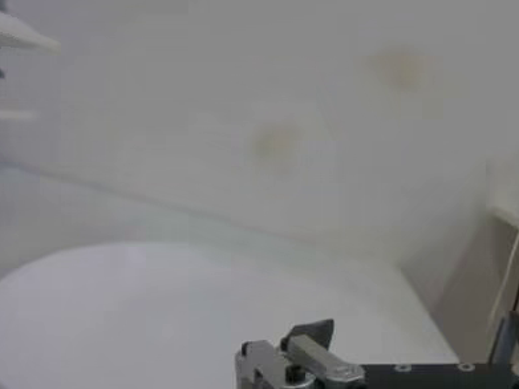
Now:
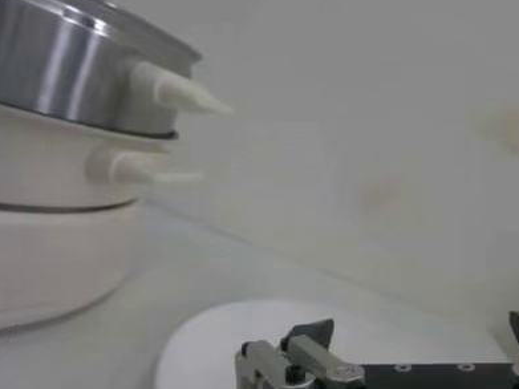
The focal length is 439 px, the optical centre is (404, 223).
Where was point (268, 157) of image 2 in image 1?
[146, 107]
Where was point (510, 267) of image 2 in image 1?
[409, 202]
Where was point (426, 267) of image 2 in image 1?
[326, 208]
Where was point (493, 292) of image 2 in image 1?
[394, 228]
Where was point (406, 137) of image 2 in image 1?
[291, 78]
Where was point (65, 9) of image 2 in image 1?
out of view
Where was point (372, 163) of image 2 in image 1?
[258, 108]
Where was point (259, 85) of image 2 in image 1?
[125, 30]
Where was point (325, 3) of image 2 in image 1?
out of view
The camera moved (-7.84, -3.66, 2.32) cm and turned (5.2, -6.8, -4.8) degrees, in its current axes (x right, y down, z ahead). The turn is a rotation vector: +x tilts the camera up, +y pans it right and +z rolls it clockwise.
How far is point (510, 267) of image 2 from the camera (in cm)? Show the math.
In image 1: (409, 202)
Lens distortion: small
Corrected for the turn = (409, 202) rotated by (-5.2, 6.8, 4.8) degrees = (461, 245)
Disparity in x = 461 - 510 = -49 px
Pixels from centre = 461 - 404 = 57 px
Depth = (focal length * move right - pixels from centre * move ahead) / disparity = (439 * (-7.84) - 57 * 2.32) / (-49) = (-3441.76 - 132.24) / (-49) = -3574 / (-49) = 72.9 cm
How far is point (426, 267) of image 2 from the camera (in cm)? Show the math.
In image 1: (326, 208)
Lens distortion: small
Corrected for the turn = (326, 208) rotated by (-5.2, 6.8, 4.8) degrees = (379, 244)
Disparity in x = 379 - 426 = -47 px
Pixels from centre = 379 - 404 = -25 px
Depth = (focal length * move right - pixels from centre * move ahead) / disparity = (439 * (-7.84) - (-25) * 2.32) / (-47) = (-3441.76 - (-58)) / (-47) = -3383.76 / (-47) = 72.0 cm
